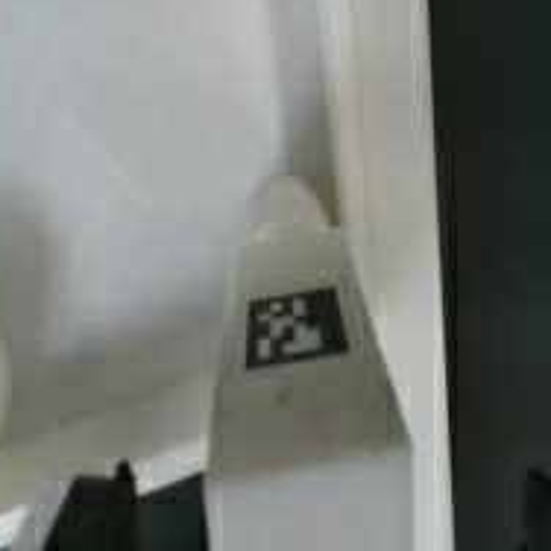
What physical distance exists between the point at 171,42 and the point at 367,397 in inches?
3.97

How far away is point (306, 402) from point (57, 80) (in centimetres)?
11.2

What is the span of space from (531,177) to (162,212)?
133mm

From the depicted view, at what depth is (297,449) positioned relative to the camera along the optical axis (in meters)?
0.071

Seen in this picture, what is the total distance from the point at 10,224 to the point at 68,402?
40mm

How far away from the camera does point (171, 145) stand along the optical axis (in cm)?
15.4

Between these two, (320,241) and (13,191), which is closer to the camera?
(320,241)

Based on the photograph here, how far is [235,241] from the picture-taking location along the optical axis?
6.36 inches

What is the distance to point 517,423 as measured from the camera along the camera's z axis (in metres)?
0.187

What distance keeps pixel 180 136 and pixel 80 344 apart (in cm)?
5.5

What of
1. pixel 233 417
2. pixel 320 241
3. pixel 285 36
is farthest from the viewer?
pixel 285 36

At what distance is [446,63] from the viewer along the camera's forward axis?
156 millimetres

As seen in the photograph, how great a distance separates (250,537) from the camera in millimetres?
70

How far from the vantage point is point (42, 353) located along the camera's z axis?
0.166 metres

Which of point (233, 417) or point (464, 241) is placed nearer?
point (233, 417)

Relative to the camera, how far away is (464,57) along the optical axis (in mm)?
156

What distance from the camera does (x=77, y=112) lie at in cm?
15.1

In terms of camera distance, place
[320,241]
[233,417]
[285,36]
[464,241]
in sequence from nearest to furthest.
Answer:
[233,417]
[320,241]
[285,36]
[464,241]

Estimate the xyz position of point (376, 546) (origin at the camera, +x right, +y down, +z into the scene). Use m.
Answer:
(0.016, 0.024, 0.071)

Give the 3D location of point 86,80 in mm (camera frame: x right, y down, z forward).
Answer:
(-59, -35, 149)

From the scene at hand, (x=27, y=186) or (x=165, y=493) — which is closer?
(x=27, y=186)

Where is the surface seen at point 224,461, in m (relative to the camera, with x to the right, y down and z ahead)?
(-0.008, 0.016, 0.071)
